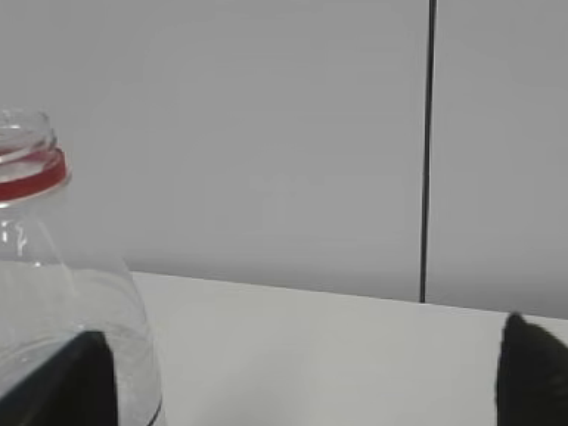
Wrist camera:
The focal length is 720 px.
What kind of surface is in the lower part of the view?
A plain white flat surface
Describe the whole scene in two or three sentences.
A clear, uncapped bottle with a red ring around its neck stands at the left, partly cut off by the edge of the photo. Two dark, blurry gripper fingers show at the lower left and lower right. Behind them are a plain white surface and a pale grey background with a dark vertical line.
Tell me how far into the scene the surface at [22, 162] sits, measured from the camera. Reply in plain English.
Somewhere near 201 mm.
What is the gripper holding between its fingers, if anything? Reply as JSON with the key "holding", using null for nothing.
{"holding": null}
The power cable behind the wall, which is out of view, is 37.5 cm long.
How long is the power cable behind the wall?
37.5 cm
